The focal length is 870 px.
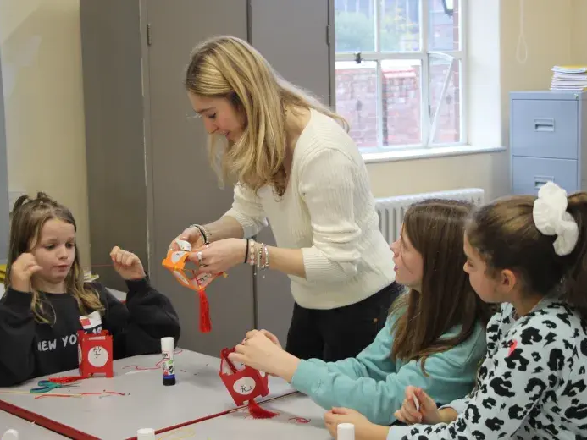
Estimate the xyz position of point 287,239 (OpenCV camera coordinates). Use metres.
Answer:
(-0.02, 0.05, 2.34)

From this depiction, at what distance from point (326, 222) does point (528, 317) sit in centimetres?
69

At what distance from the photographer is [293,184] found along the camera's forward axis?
2.22m

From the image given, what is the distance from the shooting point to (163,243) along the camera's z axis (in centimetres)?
339

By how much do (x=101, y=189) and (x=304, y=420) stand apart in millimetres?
2015

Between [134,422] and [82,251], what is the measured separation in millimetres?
1976

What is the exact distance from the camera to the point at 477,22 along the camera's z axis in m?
5.37

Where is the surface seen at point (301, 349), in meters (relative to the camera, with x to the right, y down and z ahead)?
(0.02, 0.36, 2.40)

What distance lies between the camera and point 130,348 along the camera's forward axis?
2514mm

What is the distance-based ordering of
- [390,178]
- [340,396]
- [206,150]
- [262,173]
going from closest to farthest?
[340,396] → [262,173] → [206,150] → [390,178]

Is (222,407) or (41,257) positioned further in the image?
(41,257)

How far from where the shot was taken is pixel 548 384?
154cm

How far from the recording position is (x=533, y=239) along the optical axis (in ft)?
5.16

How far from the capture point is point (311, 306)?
2.33 m

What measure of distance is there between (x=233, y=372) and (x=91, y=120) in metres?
1.98

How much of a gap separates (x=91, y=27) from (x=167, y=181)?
0.75m

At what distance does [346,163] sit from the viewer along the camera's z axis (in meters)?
2.15

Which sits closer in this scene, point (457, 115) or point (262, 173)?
point (262, 173)

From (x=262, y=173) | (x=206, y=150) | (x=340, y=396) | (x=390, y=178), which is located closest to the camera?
(x=340, y=396)

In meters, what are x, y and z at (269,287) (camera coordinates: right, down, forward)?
(-0.10, 0.29, 3.68)

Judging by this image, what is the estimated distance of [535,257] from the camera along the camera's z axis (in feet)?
5.20

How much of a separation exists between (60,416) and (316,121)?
938mm
